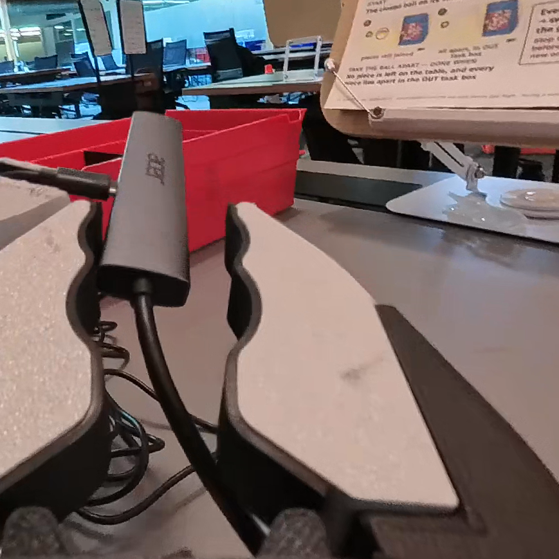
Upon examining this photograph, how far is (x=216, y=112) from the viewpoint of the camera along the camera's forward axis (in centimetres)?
60.0

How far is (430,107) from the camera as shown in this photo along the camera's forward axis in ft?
1.421

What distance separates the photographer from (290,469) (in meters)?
0.071

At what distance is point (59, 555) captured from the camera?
52 mm

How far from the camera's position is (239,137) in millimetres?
461

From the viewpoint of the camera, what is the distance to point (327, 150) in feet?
8.238

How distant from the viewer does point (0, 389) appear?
70 millimetres
